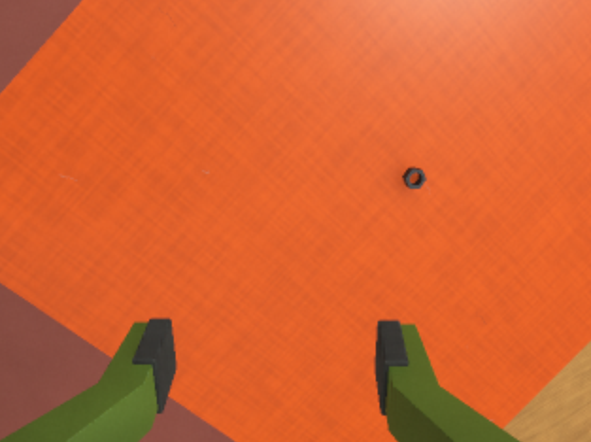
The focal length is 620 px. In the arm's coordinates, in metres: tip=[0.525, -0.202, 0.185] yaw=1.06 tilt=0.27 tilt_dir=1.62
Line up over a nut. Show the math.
Nut: pixel (420, 180)
Where the gripper would land: (209, 170)
Error right in the picture ~ 0.138 m
Error up in the picture ~ -0.011 m
Picture right, in the arm's axes = (cos(yaw), sin(yaw)) = (cos(1.06), sin(1.06)) = (0.489, 0.872)
Picture up, in the arm's axes = (-sin(yaw), cos(yaw)) = (-0.872, 0.489)
Move = error right * picture right + error up * picture up = 0.138 * (0.489, 0.872) + (-0.011) * (-0.872, 0.489) = (0.077, 0.115) m
Goal = tip + move = (0.525, -0.202) + (0.077, 0.115) = (0.602, -0.087) m
Distance to move = sqrt(0.077**2 + 0.115**2) = 0.138 m
Lined up before moving (within 0.02 m)? 0.138 >= 0.02, so no
